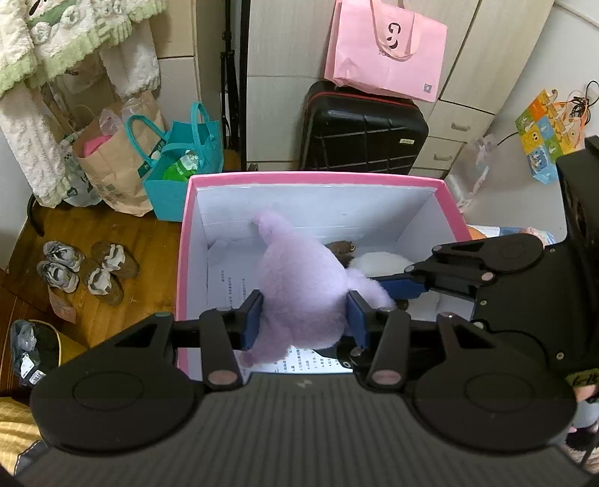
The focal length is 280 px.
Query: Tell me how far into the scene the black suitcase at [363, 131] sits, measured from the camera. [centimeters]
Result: 70.0 cm.
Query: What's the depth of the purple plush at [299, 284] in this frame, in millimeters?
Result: 139 mm.
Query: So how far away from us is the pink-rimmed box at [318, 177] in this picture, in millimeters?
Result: 194 mm.
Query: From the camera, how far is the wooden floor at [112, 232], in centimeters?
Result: 94.5 cm.
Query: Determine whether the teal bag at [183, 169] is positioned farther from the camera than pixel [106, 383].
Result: Yes.
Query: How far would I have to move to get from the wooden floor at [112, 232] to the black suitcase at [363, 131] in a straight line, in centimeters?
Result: 100.0 cm.
